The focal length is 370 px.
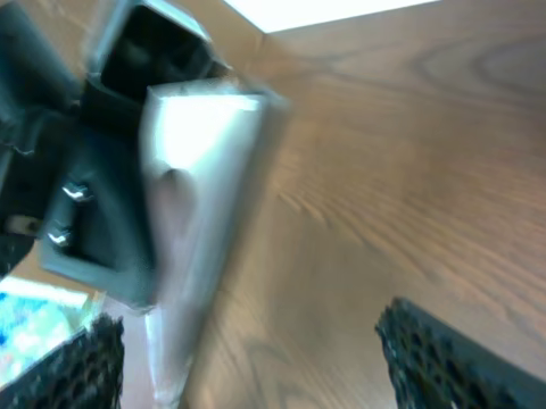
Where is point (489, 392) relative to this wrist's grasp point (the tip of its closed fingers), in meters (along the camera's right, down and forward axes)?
(0.041, -0.006, -0.037)

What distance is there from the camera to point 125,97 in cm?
16.3

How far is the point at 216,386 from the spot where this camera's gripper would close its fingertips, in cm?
54.6

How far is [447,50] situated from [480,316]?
0.32 m

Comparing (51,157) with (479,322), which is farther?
(479,322)

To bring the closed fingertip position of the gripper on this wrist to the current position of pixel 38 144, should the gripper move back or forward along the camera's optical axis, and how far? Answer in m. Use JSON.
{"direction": "forward", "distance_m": 0.055}

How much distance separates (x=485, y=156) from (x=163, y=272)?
376mm

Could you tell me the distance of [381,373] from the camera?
0.39 meters

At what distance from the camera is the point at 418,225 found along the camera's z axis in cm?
42.2

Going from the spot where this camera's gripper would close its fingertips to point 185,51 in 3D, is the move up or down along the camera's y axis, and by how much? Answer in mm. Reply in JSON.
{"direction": "up", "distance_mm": 102}

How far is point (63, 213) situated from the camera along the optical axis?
0.497 ft

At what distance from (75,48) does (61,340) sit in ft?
2.37

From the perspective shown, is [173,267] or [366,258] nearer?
[173,267]

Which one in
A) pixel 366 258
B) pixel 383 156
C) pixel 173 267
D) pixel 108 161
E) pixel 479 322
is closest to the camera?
pixel 173 267

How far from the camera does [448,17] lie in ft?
1.63

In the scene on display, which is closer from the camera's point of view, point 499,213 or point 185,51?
point 185,51

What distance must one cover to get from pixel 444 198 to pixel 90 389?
15.96 inches

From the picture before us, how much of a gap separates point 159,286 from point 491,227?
343mm

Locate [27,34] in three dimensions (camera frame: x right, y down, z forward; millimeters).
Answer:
(-136, -95, 192)

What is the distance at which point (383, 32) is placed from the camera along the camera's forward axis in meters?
0.58

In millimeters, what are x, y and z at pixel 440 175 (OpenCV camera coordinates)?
(184, -32, 425)

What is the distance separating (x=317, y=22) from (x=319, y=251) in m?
0.47

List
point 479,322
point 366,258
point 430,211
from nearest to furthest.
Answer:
point 479,322 < point 430,211 < point 366,258

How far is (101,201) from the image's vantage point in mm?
139

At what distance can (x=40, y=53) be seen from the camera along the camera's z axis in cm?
19.7

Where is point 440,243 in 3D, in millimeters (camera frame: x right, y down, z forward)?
(172, 40, 397)

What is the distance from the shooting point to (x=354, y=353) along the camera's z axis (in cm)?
42.1
